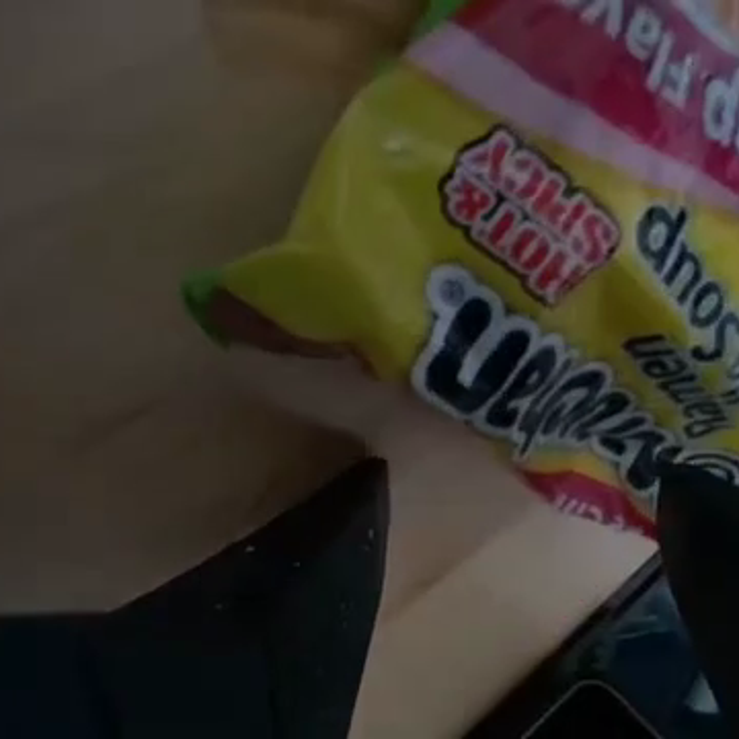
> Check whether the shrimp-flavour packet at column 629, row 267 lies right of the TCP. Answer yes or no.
Yes.
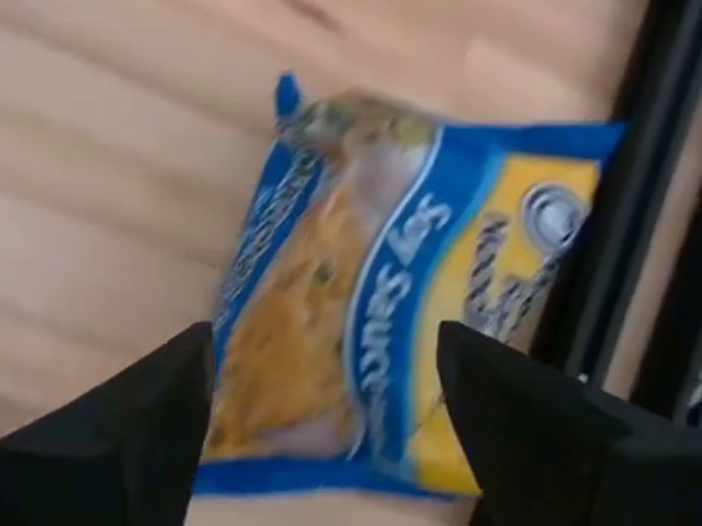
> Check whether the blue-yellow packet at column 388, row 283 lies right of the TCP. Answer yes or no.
Yes.
